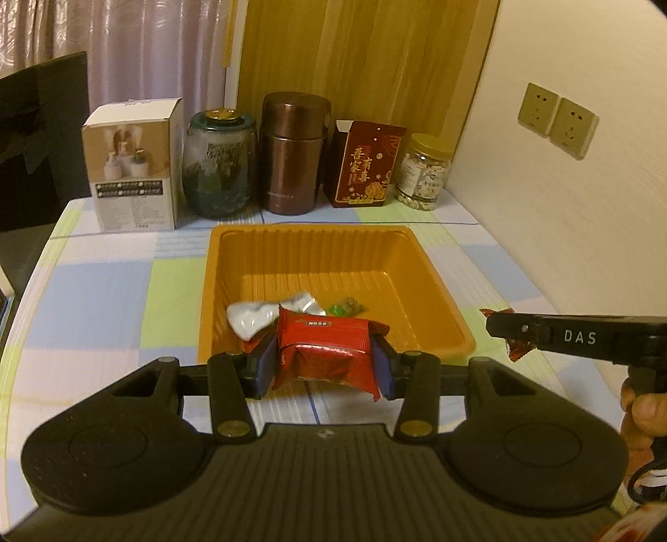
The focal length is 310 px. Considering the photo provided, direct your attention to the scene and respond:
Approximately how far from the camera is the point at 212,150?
1.341ft

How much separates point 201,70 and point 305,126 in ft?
3.069

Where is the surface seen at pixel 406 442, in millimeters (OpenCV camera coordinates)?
(17, 39, 58)

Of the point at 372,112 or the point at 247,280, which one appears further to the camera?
the point at 372,112

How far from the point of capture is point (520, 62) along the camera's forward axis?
436mm

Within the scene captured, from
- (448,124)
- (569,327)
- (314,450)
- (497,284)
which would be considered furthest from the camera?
(448,124)

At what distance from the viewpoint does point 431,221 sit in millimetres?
596

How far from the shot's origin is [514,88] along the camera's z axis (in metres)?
0.471

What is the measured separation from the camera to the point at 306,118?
1.426 feet

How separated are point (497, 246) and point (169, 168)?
2.004 ft

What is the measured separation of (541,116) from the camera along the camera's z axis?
0.429 metres

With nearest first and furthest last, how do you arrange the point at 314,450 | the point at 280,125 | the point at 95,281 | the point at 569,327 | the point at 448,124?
the point at 314,450 → the point at 569,327 → the point at 95,281 → the point at 280,125 → the point at 448,124

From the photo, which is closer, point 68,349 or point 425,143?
point 68,349

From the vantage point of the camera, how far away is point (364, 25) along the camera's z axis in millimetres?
424

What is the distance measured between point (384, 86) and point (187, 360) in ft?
1.832

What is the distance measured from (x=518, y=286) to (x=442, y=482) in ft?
1.817

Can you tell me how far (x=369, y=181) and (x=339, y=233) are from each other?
18.6cm

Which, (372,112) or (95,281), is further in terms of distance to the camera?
(372,112)

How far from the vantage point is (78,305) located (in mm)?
304

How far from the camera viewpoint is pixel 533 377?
340 mm

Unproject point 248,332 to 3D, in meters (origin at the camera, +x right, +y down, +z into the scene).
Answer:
(-0.078, 0.069, 0.302)

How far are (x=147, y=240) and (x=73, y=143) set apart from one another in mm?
424

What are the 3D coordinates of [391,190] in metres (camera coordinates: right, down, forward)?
(0.144, -0.159, 0.657)
